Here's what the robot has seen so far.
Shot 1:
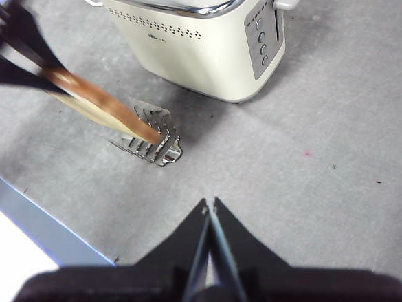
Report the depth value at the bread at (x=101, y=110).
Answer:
31.2 cm
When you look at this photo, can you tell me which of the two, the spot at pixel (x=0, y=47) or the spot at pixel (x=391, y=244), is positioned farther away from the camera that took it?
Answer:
the spot at pixel (x=391, y=244)
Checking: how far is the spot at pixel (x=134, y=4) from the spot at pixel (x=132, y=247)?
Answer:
31.7 cm
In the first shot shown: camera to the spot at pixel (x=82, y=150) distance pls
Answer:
53.0 cm
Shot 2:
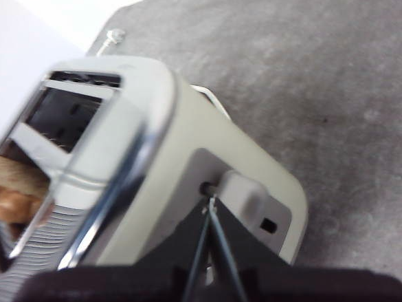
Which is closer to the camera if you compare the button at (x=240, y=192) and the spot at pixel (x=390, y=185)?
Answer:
the button at (x=240, y=192)
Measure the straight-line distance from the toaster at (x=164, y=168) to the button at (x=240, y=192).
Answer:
3.8 cm
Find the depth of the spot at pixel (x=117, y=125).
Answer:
15.3 cm
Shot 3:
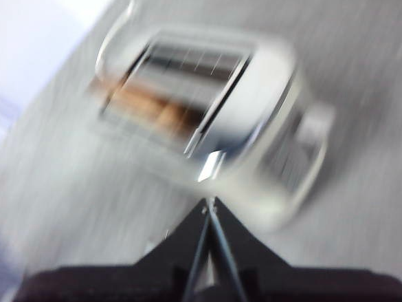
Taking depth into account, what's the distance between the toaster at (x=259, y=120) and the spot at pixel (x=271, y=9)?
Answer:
43.1 cm
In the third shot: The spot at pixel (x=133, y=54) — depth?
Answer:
39.6 cm
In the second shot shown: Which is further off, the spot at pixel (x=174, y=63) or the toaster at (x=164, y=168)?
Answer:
the spot at pixel (x=174, y=63)
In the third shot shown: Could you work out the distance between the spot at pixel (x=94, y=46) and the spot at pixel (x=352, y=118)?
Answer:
72.7 cm
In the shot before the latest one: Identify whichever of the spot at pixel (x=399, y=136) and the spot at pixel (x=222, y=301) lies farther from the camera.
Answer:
the spot at pixel (x=399, y=136)
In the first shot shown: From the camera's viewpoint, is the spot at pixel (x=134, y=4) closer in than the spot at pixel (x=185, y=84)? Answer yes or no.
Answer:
yes
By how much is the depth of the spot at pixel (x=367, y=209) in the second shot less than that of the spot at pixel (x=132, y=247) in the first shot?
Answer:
18.9 cm
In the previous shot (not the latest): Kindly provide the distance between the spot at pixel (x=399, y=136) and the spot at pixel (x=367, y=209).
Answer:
6.5 cm
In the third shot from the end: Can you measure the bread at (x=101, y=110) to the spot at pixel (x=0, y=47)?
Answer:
9.7 cm
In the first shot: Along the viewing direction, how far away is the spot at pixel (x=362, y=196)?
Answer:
36.9 cm
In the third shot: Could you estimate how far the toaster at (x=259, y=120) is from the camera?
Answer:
25.2 cm
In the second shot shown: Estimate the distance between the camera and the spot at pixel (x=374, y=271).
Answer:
21.3 cm
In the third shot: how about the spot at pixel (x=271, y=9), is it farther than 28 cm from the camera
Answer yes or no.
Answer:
yes
